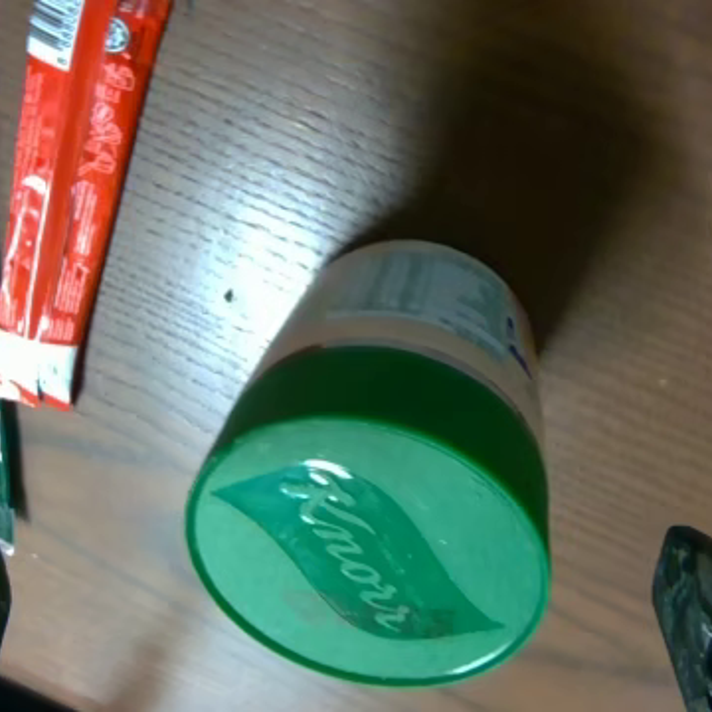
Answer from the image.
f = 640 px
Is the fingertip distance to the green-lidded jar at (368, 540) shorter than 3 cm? yes
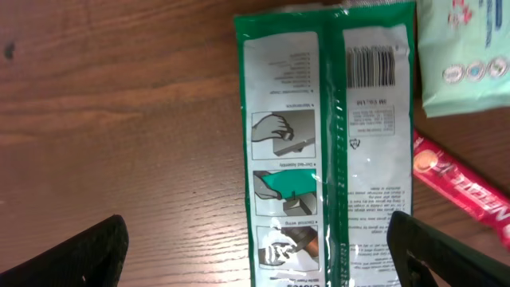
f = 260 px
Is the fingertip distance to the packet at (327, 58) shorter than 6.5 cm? no
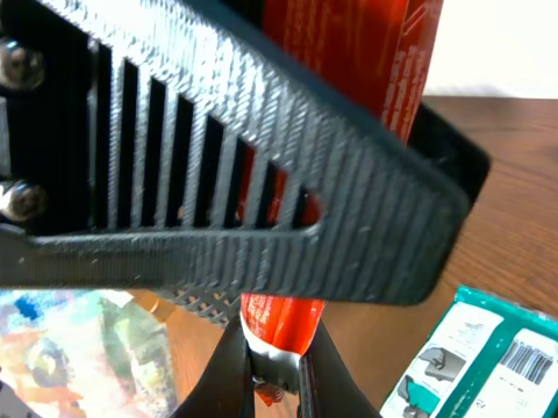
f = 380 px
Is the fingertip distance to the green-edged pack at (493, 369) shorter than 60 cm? yes
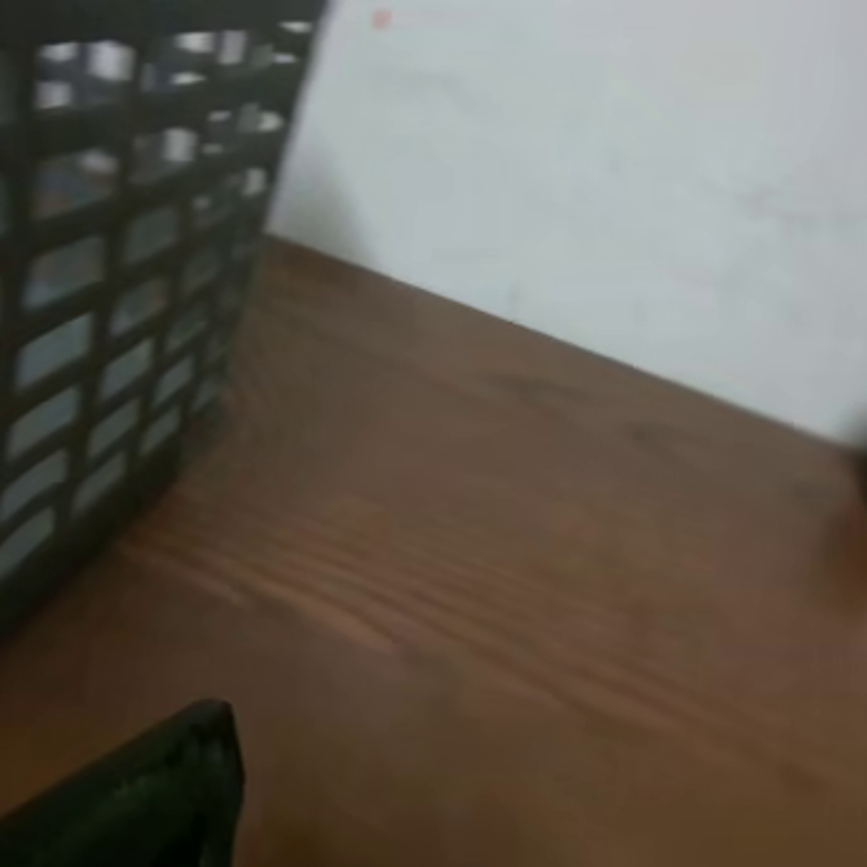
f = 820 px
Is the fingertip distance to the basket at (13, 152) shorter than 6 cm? no
